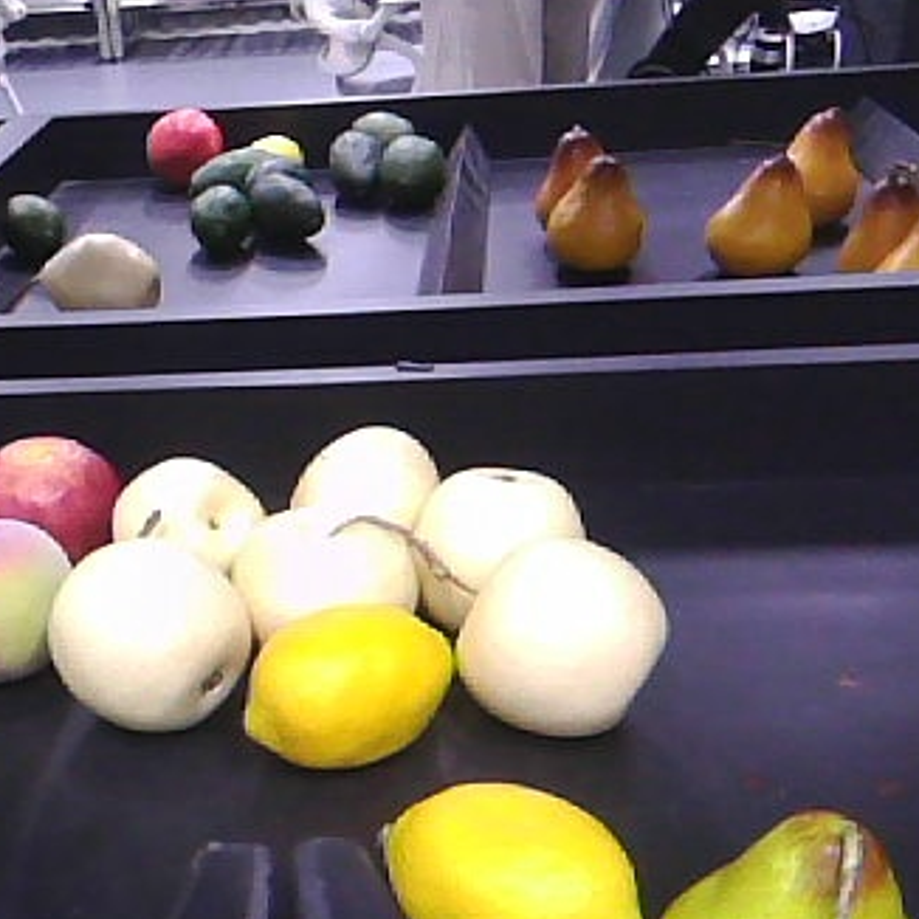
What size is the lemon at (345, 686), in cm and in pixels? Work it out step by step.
True size ≈ 8.1 cm
Edges: (249, 686), (446, 686)
Size in pixels = 446 - 249 = 197 px
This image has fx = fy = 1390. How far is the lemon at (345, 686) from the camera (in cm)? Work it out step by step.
Distance = focal length × true size / size in pixels = 1390 × 8.1 / 197 = 57.2 cm
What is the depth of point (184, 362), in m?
0.901
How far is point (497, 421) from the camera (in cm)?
78.8
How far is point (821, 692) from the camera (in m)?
0.604
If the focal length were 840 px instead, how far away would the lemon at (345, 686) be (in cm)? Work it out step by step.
Distance = focal length × true size / size in pixels = 840 × 8.1 / 197 = 34.5 cm
